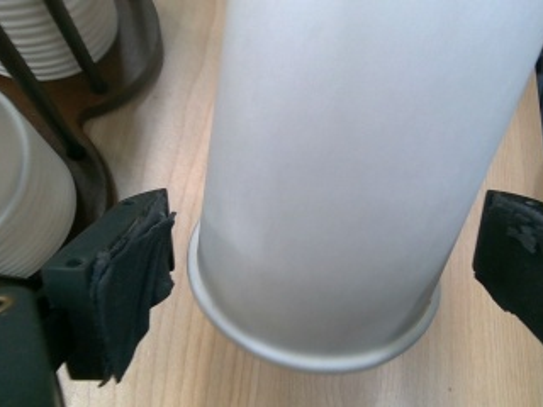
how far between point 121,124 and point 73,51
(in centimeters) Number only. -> 4.5
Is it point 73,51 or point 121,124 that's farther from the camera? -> point 121,124
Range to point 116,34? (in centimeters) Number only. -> 20.6
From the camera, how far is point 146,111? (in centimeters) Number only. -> 20.7
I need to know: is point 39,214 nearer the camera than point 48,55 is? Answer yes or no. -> Yes.
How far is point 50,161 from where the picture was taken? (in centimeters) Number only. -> 14.9
